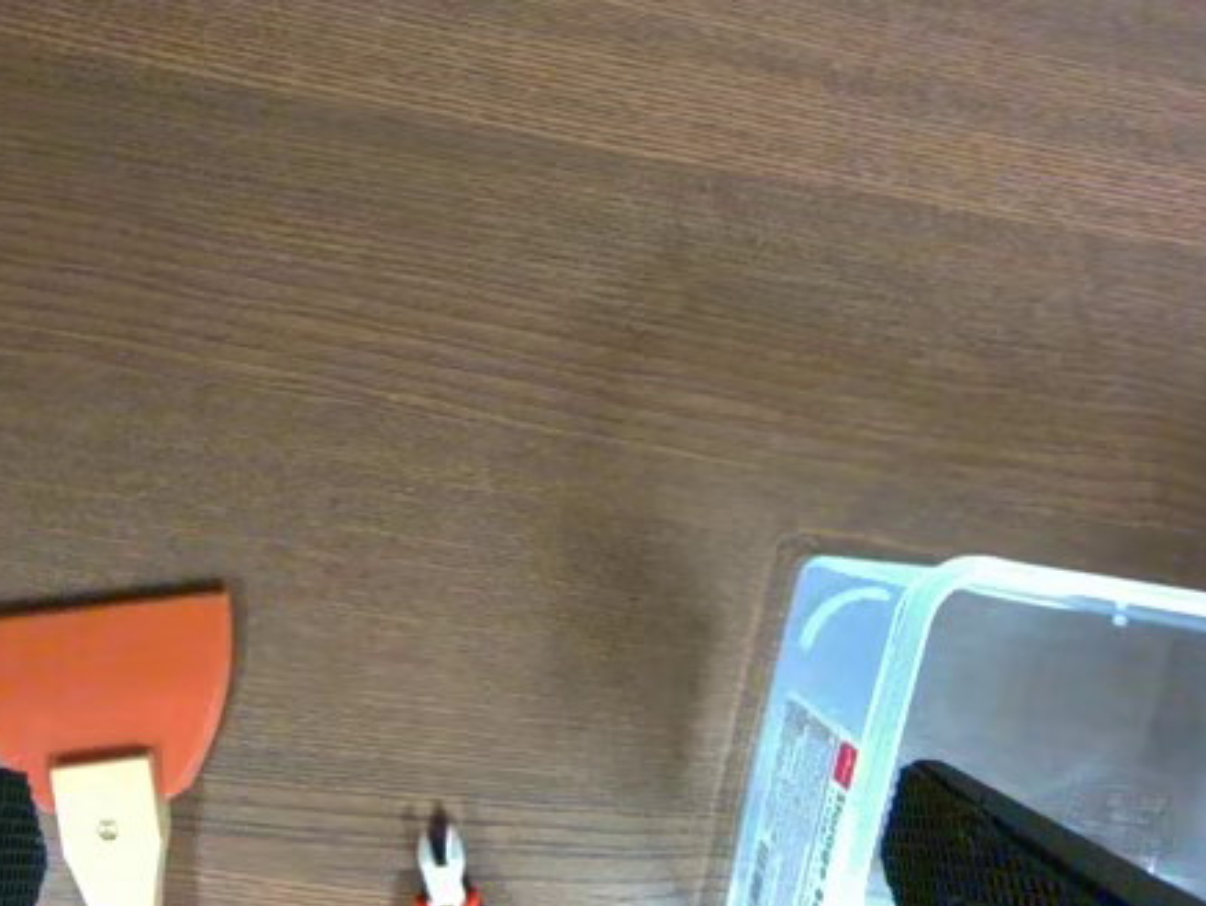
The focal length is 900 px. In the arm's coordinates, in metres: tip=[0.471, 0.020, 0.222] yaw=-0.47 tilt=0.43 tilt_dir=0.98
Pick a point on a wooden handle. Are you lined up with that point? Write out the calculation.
Wooden handle: at (103, 788)
Where the gripper would land: (434, 570)
Error right in the image ≈ -0.114 m
Error up in the image ≈ -0.075 m
Image right, in the arm's axes = (cos(yaw), sin(yaw)) = (cos(-0.47), sin(-0.47)) = (0.892, -0.453)
Image up, in the arm's axes = (-sin(yaw), cos(yaw)) = (0.453, 0.892)
Move = error right × image right + error up × image up = -0.114 × (0.892, -0.453) + (-0.075) × (0.453, 0.892) = (-0.136, -0.015) m
New position = tip + move = (0.471, 0.020) + (-0.136, -0.015) = (0.335, 0.005) m
Distance to move = √((-0.136)² + (-0.015)²) = 0.137 m
Lined up (within 0.02 m)? 0.137 ≥ 0.02, so no
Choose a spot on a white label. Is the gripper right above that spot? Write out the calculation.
White label: at (813, 758)
Where the gripper would land: (434, 570)
Error right in the image ≈ 0.116 m
Error up in the image ≈ -0.052 m
Image right, in the arm's axes = (cos(yaw), sin(yaw)) = (cos(-0.47), sin(-0.47)) = (0.892, -0.453)
Image up, in the arm's axes = (-sin(yaw), cos(yaw)) = (0.453, 0.892)
Move = error right × image right + error up × image up = 0.116 × (0.892, -0.453) + (-0.052) × (0.453, 0.892) = (0.080, -0.099) m
New position = tip + move = (0.471, 0.020) + (0.080, -0.099) = (0.551, -0.079) m
Distance to move = √(0.080² + (-0.099)²) = 0.127 m
Lined up (within 0.02 m)? 0.127 ≥ 0.02, so no
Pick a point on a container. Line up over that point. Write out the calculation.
Container: at (1138, 700)
Where the gripper would land: (434, 570)
Error right in the image ≈ 0.273 m
Error up in the image ≈ -0.052 m
Image right, in the arm's axes = (cos(yaw), sin(yaw)) = (cos(-0.47), sin(-0.47)) = (0.892, -0.453)
Image up, in the arm's axes = (-sin(yaw), cos(yaw)) = (0.453, 0.892)
Move = error right × image right + error up × image up = 0.273 × (0.892, -0.453) + (-0.052) × (0.453, 0.892) = (0.220, -0.170) m
New position = tip + move = (0.471, 0.020) + (0.220, -0.170) = (0.691, -0.150) m
Distance to move = √(0.220² + (-0.170)²) = 0.278 m
Lined up to begin with (within 0.02 m)? 0.278 ≥ 0.02, so no
